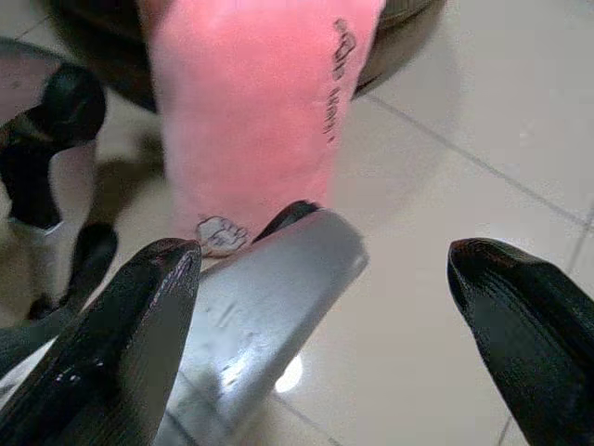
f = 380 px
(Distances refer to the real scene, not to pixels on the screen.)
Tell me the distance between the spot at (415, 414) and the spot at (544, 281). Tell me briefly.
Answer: Around 561 millimeters.
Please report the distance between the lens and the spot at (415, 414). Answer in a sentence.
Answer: The spot at (415, 414) sits about 544 millimeters away.
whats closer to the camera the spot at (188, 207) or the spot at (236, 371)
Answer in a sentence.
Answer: That's the spot at (236, 371).
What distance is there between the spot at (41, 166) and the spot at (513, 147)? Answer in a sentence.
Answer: It comes to 805 millimeters.
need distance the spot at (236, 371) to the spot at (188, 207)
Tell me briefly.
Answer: Approximately 377 millimeters.
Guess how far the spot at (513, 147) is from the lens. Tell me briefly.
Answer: Close to 755 millimeters.
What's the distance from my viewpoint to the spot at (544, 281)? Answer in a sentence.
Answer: The camera is 71 millimeters from the spot at (544, 281).
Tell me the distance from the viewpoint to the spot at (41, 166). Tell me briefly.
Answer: About 399 millimeters.
